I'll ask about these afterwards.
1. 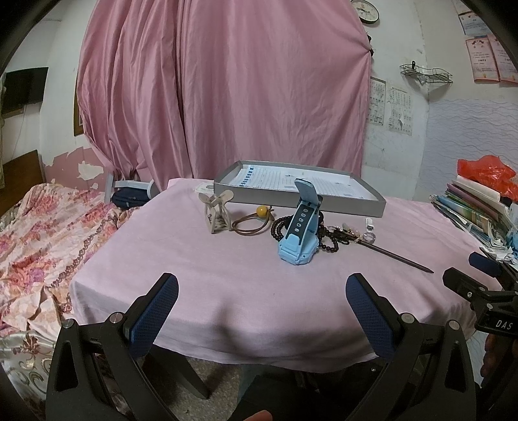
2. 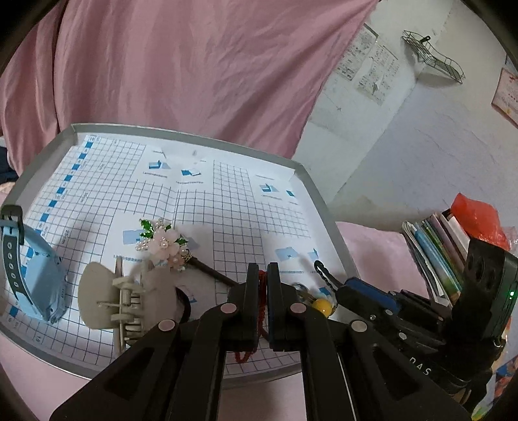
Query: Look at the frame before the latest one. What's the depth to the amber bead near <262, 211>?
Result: 12.0 in
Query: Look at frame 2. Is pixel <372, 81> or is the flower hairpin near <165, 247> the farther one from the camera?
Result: pixel <372, 81>
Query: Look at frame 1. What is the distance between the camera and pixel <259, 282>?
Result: 7.8 in
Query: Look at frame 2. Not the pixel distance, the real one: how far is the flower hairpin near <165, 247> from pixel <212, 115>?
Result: 21.9 in
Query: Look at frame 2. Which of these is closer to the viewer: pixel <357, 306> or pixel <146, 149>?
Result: pixel <357, 306>
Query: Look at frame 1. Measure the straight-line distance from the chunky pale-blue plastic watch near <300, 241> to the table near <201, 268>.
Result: 4.5 in
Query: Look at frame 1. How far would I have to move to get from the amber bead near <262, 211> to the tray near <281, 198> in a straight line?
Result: 2.8 in
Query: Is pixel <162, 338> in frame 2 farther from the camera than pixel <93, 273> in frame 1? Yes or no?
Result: no
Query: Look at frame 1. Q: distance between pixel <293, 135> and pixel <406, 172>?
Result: 30.4 in
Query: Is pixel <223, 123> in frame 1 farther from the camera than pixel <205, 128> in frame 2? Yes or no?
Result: yes
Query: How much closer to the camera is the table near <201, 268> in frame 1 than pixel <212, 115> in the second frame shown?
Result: 14.1 in
